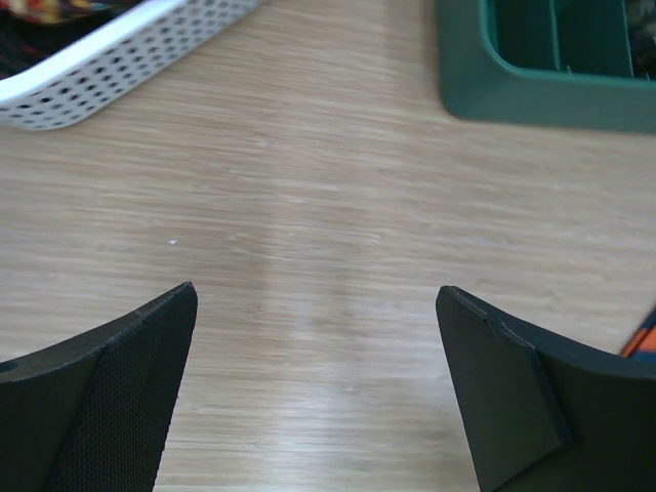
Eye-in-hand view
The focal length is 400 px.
Query: From this vantage point, how far off is the white slotted basket located at x=100, y=67? (in centimetres) Round it. Just the number.
Result: 23
Query: how much further does the gripper need to advance to be level with the green compartment tray located at x=508, y=72
(in centimetres) Round it. Just the number.
Result: 16
Query: Is my end effector aligned on the white slotted basket located at x=100, y=67 inside 5cm? Write 1 for yes and 0 for no.
Result: 0
Query: Compute the lateral displacement of the green compartment tray located at x=508, y=72 from the center of the fingertips. (in centimetres) Round it. Just the number. Positive means left.
Result: -12
